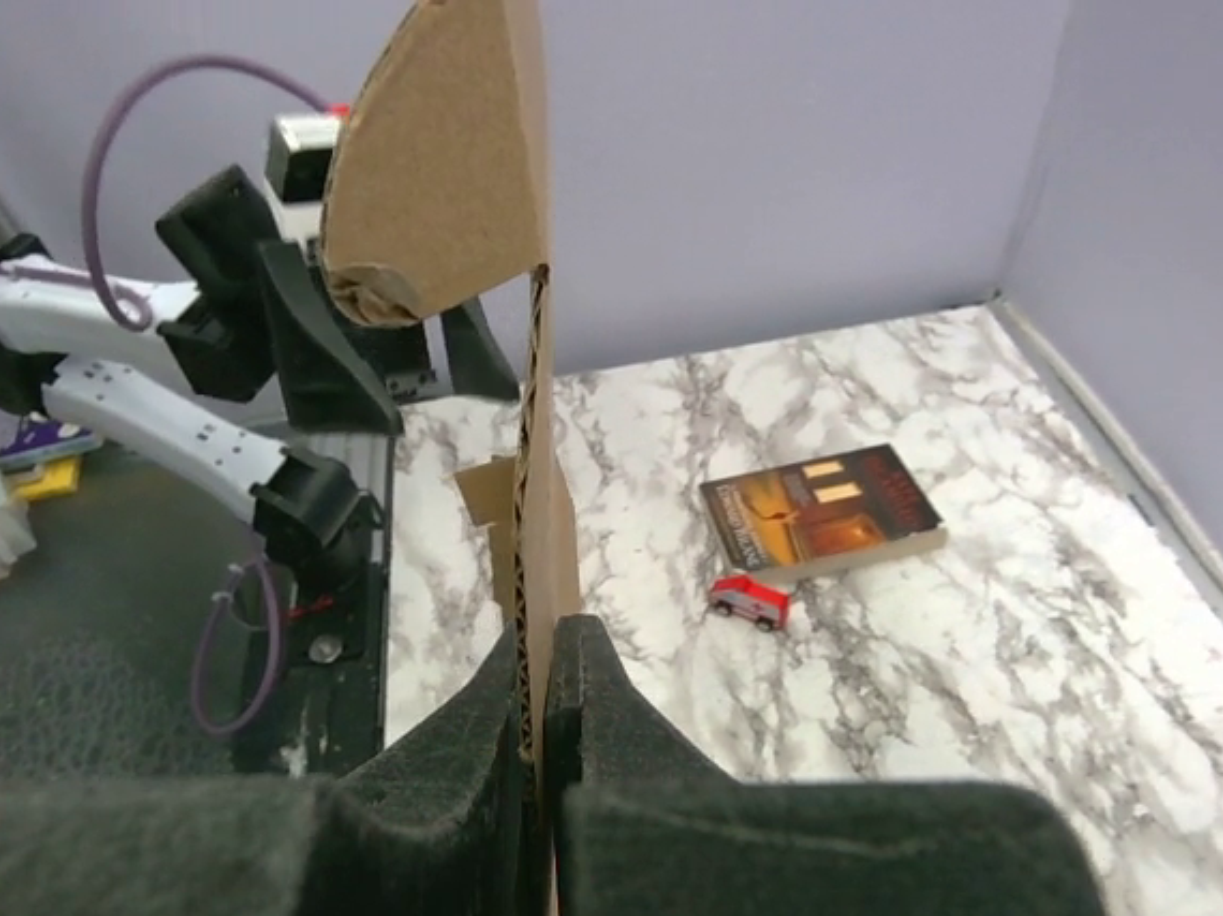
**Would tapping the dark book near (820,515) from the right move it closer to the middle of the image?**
yes

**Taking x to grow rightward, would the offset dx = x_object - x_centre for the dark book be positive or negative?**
positive

